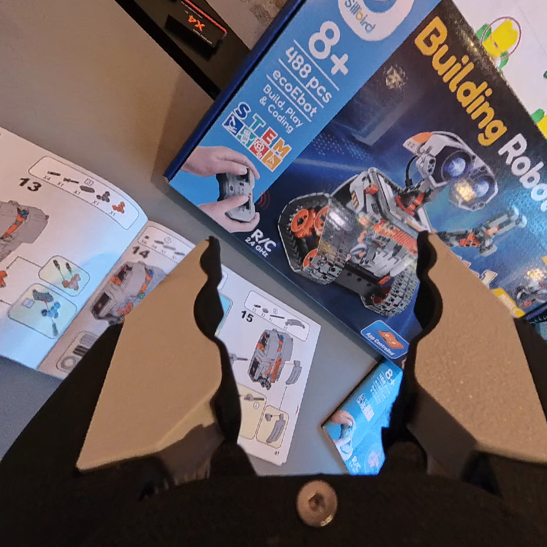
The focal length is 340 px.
1. Of the point at (87, 360) and the point at (280, 58), which has the smaller depth?
the point at (87, 360)
2. Of the point at (33, 196) and the point at (308, 459), which has the smaller depth?
the point at (33, 196)
3. Taking depth into account, what's the distance between the point at (106, 115) and the point at (33, 196)? Write numbers in words.
one hundred one millimetres
4. Checking: how far is the point at (136, 281) from my camera right now? Write numbers in words.
two hundred sixty-four millimetres
5. Say whether the point at (360, 206) is located less than 600 millimetres from the camera that shot this. (Y/N)
Y
6. What distance separates the point at (106, 115) from the camera? Write numbers in words.
three hundred two millimetres
